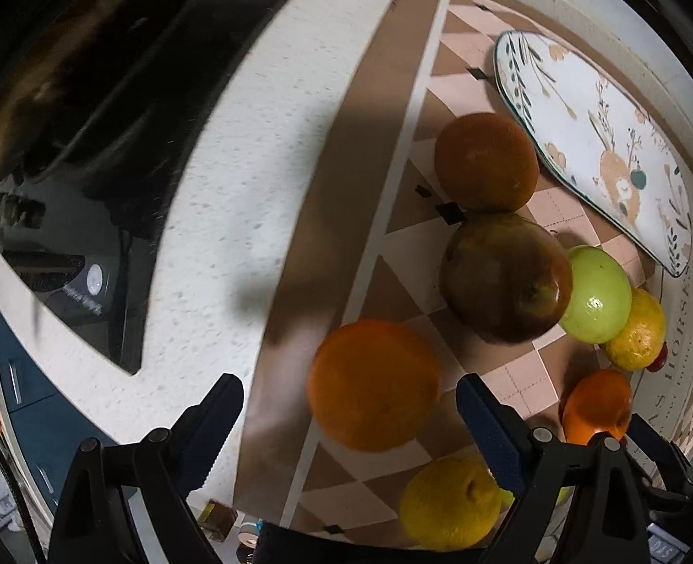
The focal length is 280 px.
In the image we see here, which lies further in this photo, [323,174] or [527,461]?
[323,174]

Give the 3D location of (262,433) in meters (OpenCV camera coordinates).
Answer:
(-0.043, 0.076, 0.123)

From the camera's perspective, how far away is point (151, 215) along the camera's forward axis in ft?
0.407

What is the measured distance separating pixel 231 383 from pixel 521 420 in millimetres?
99

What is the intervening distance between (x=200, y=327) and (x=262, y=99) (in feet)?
0.408

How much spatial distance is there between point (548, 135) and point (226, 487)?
0.279m

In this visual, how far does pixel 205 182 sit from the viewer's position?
0.412ft

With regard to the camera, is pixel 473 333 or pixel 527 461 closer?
pixel 527 461

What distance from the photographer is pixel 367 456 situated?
12.1cm

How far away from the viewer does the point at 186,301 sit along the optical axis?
0.126m

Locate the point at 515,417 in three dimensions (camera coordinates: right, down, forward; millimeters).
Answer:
(52, 41, 67)

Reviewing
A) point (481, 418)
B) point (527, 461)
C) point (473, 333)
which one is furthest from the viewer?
point (473, 333)

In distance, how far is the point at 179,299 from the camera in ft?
0.413

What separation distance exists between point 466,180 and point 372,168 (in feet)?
0.144

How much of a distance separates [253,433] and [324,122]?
160 millimetres

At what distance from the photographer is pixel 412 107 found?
121 millimetres

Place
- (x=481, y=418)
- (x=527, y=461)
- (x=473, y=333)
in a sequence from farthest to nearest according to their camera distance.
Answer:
(x=473, y=333)
(x=481, y=418)
(x=527, y=461)

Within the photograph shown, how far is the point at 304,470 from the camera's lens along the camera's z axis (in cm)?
12.2

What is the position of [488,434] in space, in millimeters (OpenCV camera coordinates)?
(45, 48, 71)

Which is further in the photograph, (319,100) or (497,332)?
(319,100)

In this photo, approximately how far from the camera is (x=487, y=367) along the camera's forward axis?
0.119 meters

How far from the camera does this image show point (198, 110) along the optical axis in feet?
0.409

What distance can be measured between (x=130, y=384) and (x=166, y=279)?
7.4cm
